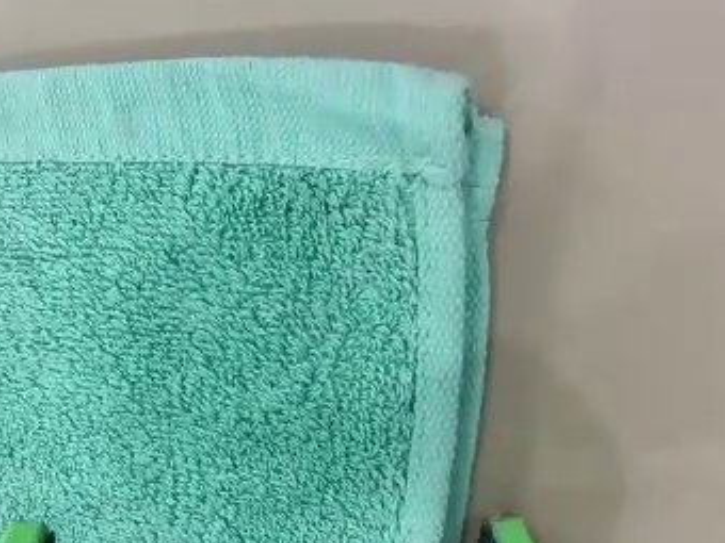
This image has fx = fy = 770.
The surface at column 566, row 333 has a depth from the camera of 13.3cm.
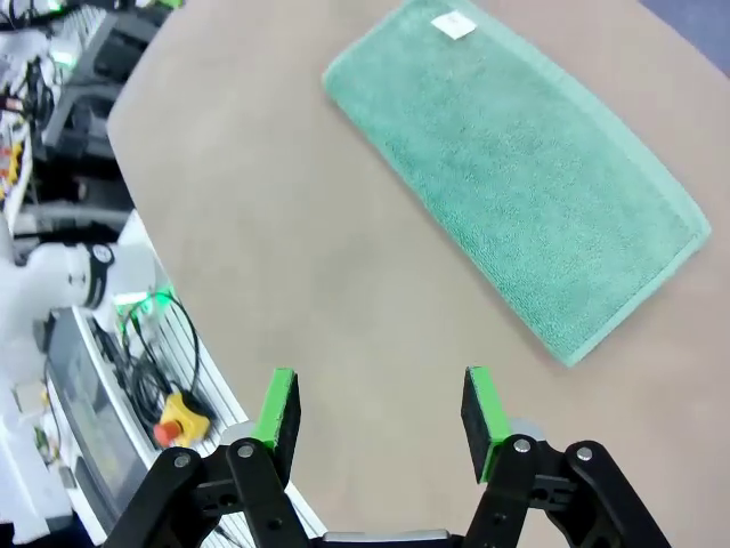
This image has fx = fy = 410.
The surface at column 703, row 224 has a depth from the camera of 23.9cm.
